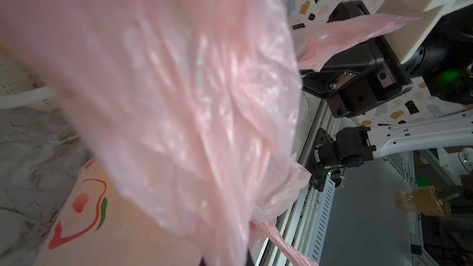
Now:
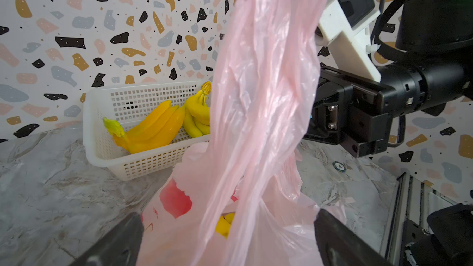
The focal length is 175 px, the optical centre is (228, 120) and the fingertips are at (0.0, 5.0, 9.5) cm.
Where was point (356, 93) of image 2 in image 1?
[378, 68]
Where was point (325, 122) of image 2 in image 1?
[330, 81]
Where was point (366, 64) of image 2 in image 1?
[416, 44]
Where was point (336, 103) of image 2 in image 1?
[357, 73]
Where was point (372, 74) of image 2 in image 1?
[407, 55]
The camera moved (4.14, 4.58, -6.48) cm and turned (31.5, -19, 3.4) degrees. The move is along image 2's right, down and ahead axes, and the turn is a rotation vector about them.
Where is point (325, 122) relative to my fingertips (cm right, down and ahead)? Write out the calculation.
Match in image 1: (330, 81)
Lens distortion: small
Without the rotation = (330, 81) rotated by (-31.5, 19, -3.4) degrees = (435, 174)
Disparity in x = 435 - 325 = 110 px
Pixels from centre = 435 - 228 = 207 px
Depth = (focal length * move right - pixels from centre * move ahead) / disparity = (175 * 4.14 - 207 * (-6.48)) / 110 = (724.5 - (-1341.36)) / 110 = 2065.86 / 110 = 18.8 cm
Right of the camera = (x - centre x) * depth / focal length = (325 - 228) * 18.8 / 175 = 10.4 cm
Down from the camera = (y - centre y) * depth / focal length = (122 - 120) * 18.8 / 175 = 0.2 cm
From the fingertips = (right, down, depth) - fingertips = (10.4, 0.2, 18.8) - (0.0, 5.0, 9.5) = (10.4, -4.8, 9.3) cm
Would the fingertips close on that exact spot? no
